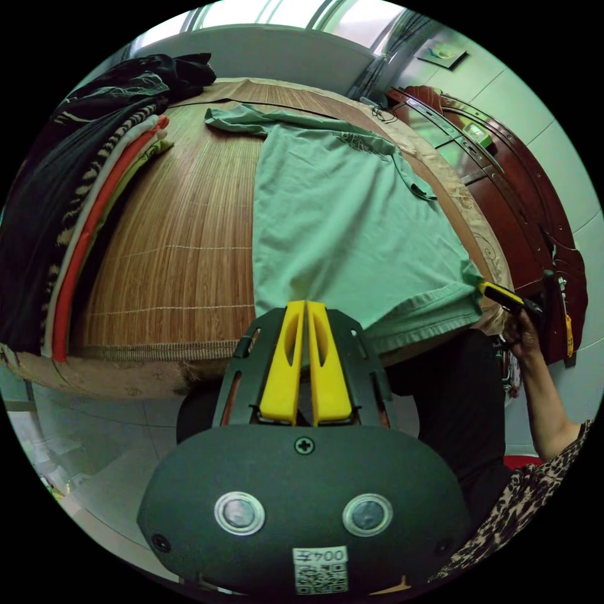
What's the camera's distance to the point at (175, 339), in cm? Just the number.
14.4
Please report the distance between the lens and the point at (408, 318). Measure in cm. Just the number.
23.4
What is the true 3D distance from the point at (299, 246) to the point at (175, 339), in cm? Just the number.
17.6
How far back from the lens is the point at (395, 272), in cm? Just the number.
26.3
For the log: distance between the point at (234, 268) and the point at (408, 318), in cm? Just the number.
24.2
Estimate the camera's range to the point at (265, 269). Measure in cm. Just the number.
18.9
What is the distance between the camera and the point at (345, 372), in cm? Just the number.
7.6
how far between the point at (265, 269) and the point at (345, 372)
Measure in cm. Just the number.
14.6
